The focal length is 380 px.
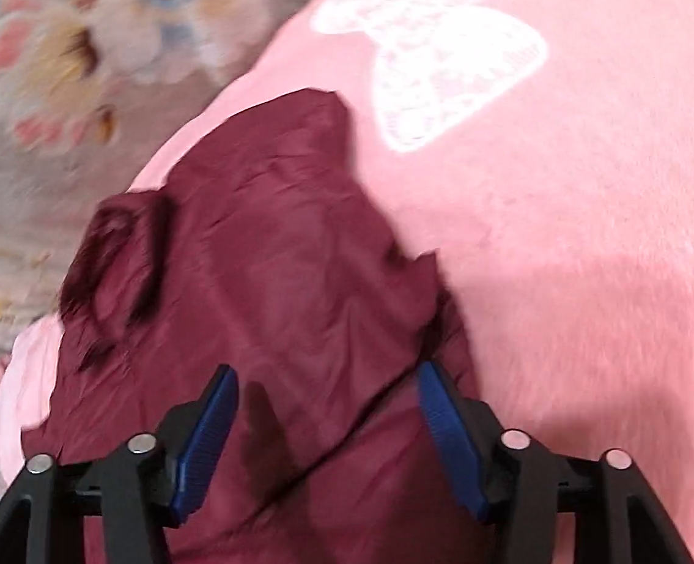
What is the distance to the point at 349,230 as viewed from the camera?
5.43 inches

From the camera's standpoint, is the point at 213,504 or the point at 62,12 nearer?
the point at 213,504

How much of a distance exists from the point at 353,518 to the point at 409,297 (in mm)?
73

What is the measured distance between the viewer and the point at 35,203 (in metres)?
0.357

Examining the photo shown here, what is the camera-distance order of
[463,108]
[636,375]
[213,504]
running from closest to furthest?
[636,375] → [213,504] → [463,108]

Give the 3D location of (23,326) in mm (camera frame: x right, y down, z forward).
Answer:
(-631, 96, 532)

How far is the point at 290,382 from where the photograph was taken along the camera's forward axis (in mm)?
133

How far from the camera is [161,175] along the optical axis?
0.359 m

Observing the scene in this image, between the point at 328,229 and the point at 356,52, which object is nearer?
the point at 328,229

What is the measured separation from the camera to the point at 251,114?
0.765ft

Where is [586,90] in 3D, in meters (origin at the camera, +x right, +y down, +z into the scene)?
(0.099, -0.076, 0.115)

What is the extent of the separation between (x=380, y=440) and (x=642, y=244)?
0.101m

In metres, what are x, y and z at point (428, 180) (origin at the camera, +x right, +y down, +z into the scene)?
(0.035, -0.043, 0.153)

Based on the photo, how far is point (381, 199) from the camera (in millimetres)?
167

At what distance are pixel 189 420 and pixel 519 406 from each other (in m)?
0.090

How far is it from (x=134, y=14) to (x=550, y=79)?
1.201 feet

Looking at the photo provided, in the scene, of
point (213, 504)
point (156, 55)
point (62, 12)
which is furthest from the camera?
point (156, 55)

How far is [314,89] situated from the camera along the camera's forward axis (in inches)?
7.95

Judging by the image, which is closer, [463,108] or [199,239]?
[463,108]

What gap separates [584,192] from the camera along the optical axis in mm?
106

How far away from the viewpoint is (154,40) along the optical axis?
11.40 inches

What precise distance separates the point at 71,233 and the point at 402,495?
0.544 meters

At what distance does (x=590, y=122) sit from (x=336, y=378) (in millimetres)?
133
